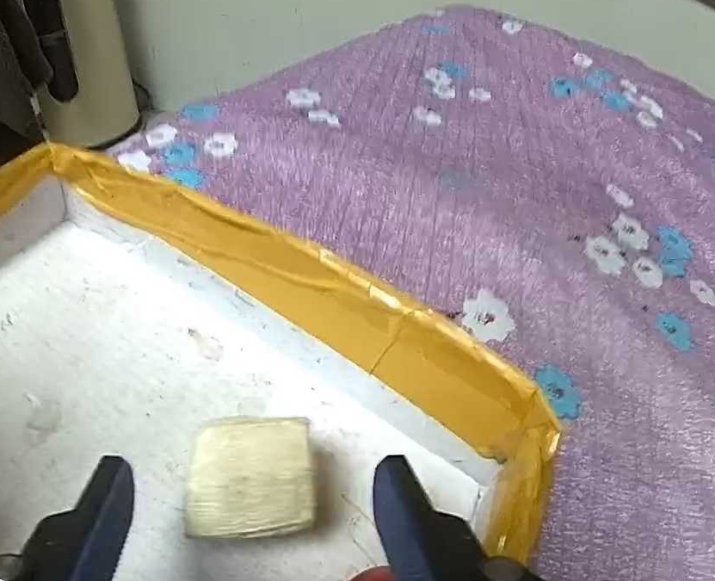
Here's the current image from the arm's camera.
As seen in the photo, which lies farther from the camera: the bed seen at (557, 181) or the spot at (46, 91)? spot at (46, 91)
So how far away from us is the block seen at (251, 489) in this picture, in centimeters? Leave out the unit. 12.9
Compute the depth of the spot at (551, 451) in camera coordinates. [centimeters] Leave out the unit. 12.3
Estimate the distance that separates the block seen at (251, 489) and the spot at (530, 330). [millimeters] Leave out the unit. 128
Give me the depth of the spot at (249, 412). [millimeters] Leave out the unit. 163
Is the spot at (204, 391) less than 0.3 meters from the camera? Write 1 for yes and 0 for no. 1
